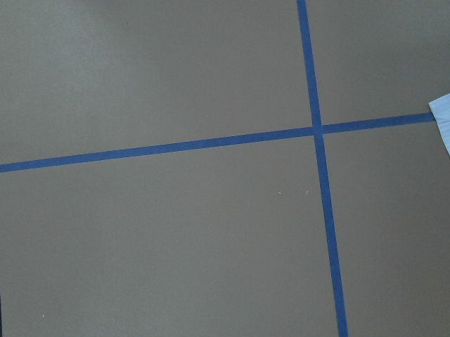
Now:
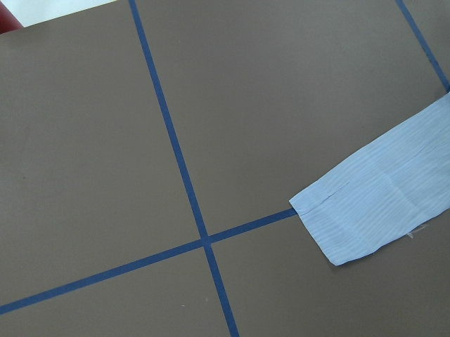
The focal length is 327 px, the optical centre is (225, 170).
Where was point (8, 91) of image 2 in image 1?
out of view
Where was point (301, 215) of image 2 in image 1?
[440, 123]
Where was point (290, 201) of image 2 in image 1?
[430, 104]
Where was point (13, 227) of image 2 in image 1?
[112, 76]
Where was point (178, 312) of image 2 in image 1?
[273, 198]
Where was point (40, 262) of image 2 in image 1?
[137, 117]
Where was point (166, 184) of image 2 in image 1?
[285, 58]
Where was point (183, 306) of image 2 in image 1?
[279, 193]
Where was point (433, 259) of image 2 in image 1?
out of view
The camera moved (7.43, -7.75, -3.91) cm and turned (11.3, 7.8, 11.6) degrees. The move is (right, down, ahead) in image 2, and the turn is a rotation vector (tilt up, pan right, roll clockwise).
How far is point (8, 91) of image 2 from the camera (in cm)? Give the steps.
Match in image 1: out of view, so can't triangulate
Depth by eye ≈ 47.7 cm
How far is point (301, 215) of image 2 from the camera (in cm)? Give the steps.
Match in image 1: (440, 123)
Lens distortion: small
Without the rotation = (440, 123) rotated by (-11.3, -7.8, -11.6) degrees = (372, 154)
Disparity in x = 372 − 301 = 71 px
Pixels from centre = 372 − 225 = 147 px
Depth = (focal length × move right − pixels from centre × move ahead) ÷ disparity = (327 × 7.43 − 147 × (-3.91)) ÷ 71 = (2429.61 − (-574.77)) ÷ 71 = 3004.38 ÷ 71 = 42.3 cm
